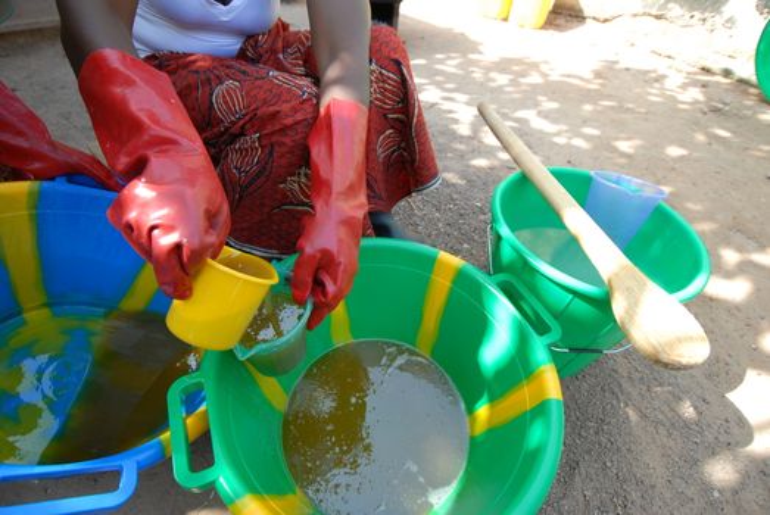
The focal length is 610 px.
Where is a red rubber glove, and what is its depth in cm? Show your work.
Location: (155, 167)
Edges: (111, 49), (190, 293)
Span in the image = √((190 - 111)² + (293 - 49)²) = 256 px
Physical span ≈ 28.2 cm
Depth = focal length · physical span / span in the image = 610 · 28.2 / 256 = 67.2 cm
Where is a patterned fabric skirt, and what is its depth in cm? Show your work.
Location: (280, 124)
Edges: (145, 59), (430, 147)
Span in the image = √((430 - 145)² + (147 - 59)²) = 298 px
Physical span ≈ 42.5 cm
Depth = focal length · physical span / span in the image = 610 · 42.5 / 298 = 87.0 cm
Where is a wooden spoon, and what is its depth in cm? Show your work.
Location: (617, 272)
Edges: (479, 105), (694, 364)
Span in the image = √((694 - 479)² + (364 - 105)²) = 337 px
Physical span ≈ 39.8 cm
Depth = focal length · physical span / span in the image = 610 · 39.8 / 337 = 72.0 cm
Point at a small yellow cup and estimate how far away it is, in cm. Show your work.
Location: (221, 300)
Edges: (183, 340), (261, 258)
Span in the image = √((261 - 183)² + (340 - 258)²) = 113 px
Physical span ≈ 11.8 cm
Depth = focal length · physical span / span in the image = 610 · 11.8 / 113 = 63.7 cm
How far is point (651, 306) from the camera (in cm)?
71.5
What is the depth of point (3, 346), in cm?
94.9
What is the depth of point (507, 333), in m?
0.854
